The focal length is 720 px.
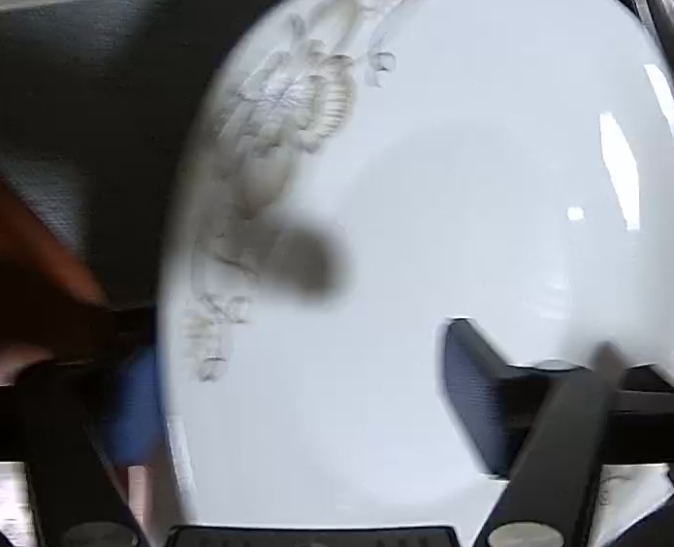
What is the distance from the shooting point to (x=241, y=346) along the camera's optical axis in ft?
0.549

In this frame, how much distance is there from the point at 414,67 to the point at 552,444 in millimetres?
128

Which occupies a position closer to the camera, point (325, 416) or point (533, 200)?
point (325, 416)

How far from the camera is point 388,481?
0.218 meters

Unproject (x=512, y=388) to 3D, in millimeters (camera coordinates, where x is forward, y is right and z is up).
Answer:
(104, 25, -17)

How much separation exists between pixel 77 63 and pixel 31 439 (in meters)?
0.087

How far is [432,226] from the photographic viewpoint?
21.2 centimetres

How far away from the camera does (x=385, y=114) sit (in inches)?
7.34

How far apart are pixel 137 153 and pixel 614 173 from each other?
0.177 m

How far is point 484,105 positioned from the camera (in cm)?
21.1

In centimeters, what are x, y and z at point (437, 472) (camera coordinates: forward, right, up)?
(23.3, 3.3, -6.6)

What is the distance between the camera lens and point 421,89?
0.192 meters

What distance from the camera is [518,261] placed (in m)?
0.242

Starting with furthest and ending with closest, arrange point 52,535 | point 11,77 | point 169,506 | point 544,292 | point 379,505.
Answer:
1. point 544,292
2. point 379,505
3. point 169,506
4. point 11,77
5. point 52,535

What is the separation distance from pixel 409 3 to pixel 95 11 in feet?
0.257

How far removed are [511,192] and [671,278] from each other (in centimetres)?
9.0

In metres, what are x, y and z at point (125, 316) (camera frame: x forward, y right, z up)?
(0.154, -0.046, -0.010)

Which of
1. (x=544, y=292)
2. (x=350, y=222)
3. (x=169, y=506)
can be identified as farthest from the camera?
(x=544, y=292)

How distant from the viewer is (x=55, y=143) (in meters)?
0.138

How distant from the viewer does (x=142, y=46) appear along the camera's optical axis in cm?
14.8

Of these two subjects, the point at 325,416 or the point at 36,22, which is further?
the point at 325,416

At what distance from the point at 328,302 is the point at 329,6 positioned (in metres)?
0.075

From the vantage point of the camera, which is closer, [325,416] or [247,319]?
[247,319]
